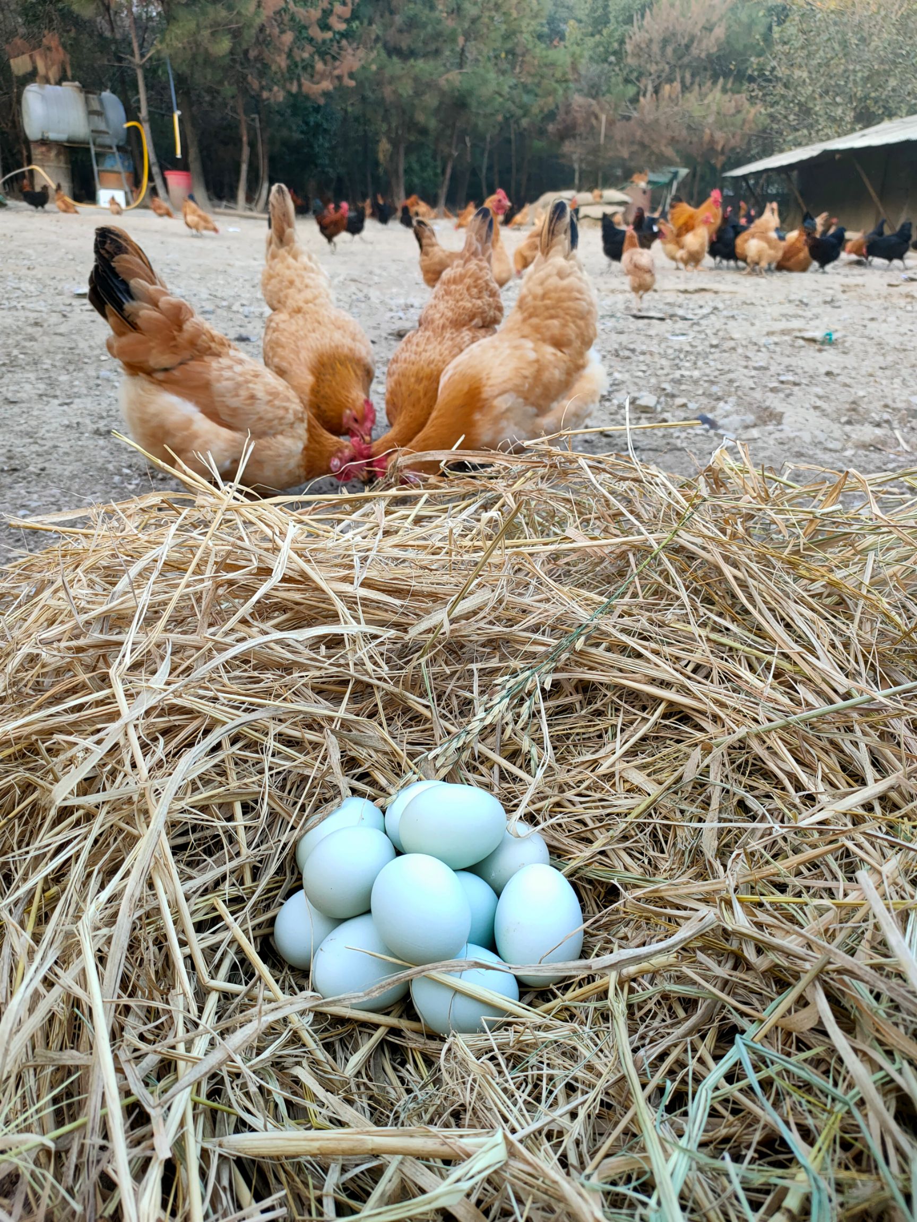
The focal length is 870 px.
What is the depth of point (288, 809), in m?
0.422
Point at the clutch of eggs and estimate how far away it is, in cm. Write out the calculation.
Position in the image: (428, 906)
Edge pixels: (291, 896), (582, 918)
Span in pixels = √((582 − 291)² + (918 − 896)²) = 292 px
True span ≈ 13.0 cm
Depth = focal length × true span / span in pixels = 870 × 13.0 / 292 = 38.7 cm
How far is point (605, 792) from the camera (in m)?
0.424
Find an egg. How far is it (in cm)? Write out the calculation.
Position in the image: (538, 922)
Edge pixels: (538, 865), (538, 986)
Span in pixels = 986 − 865 = 121 px
True span ≈ 5.3 cm
Depth = focal length × true span / span in pixels = 870 × 5.3 / 121 = 38.1 cm
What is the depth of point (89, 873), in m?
0.385
